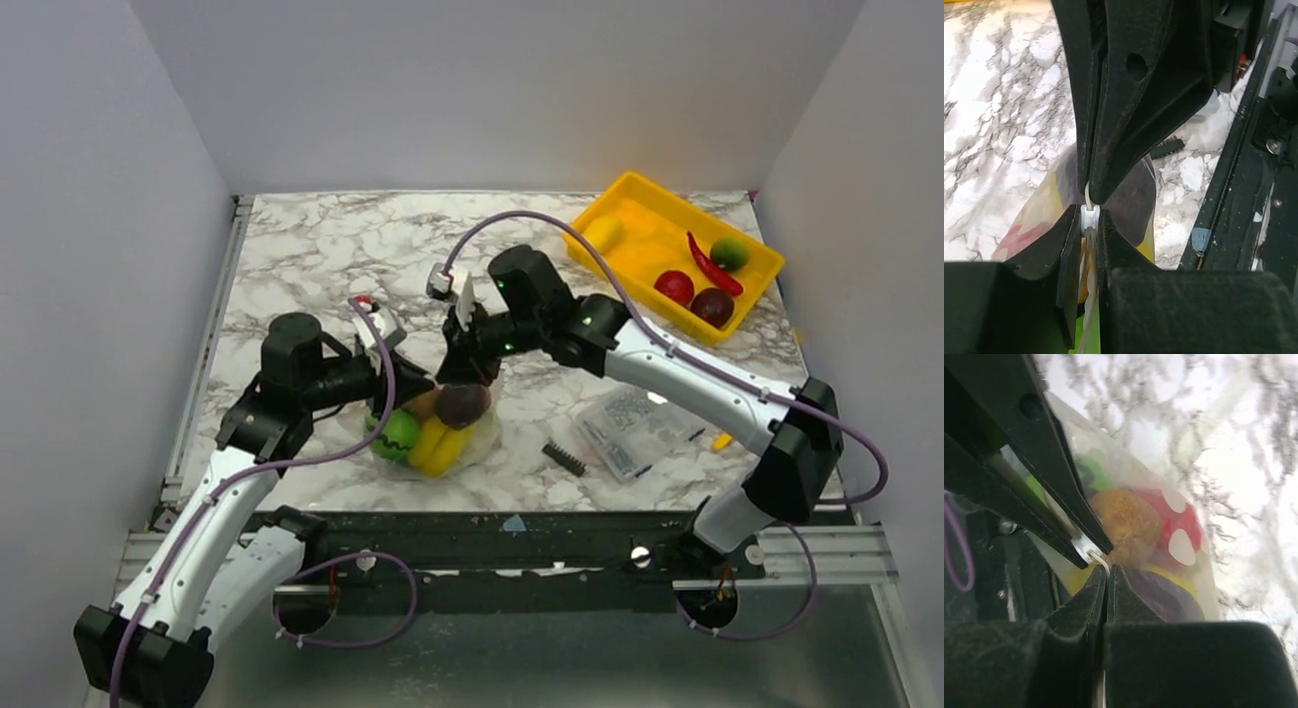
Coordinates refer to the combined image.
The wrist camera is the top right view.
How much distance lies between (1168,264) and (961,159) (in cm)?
30.0

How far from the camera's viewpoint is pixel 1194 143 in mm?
460

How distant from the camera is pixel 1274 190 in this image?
45.6 centimetres

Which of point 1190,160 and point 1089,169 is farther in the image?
point 1190,160

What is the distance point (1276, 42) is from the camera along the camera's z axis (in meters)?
0.61

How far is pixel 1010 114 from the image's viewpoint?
1.330ft

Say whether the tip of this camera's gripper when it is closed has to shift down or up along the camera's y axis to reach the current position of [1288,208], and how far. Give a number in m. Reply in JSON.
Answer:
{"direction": "down", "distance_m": 0.027}

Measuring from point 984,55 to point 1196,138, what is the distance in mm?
357

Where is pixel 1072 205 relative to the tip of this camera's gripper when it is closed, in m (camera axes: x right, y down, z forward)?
(-0.007, -0.006, -0.005)

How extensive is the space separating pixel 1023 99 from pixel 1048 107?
4.0cm

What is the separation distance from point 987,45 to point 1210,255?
461 millimetres

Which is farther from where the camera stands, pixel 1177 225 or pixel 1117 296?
pixel 1177 225

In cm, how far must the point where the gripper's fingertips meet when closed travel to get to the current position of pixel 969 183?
27.0

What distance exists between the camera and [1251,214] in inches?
16.97

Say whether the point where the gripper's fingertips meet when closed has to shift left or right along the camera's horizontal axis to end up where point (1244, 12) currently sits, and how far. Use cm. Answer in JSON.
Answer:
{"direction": "right", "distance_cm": 5.7}

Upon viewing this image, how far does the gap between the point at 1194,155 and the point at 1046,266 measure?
403mm

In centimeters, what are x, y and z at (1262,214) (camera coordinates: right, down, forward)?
(20.6, 5.5, 43.4)

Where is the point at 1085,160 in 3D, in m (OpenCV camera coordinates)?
(-0.016, -0.008, 0.134)

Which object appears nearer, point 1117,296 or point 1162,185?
point 1117,296

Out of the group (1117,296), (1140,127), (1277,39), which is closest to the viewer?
(1117,296)

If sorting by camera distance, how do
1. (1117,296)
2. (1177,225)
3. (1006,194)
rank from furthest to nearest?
(1177,225) → (1006,194) → (1117,296)

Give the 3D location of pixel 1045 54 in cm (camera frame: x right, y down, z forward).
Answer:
(-12.4, -20.1, 46.5)

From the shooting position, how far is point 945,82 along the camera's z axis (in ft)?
1.32

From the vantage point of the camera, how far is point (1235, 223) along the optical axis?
42.0 cm

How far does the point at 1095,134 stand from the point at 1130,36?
0.05m

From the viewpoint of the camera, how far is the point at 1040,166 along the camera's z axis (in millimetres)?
385

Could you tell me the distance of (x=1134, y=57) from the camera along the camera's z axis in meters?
0.09
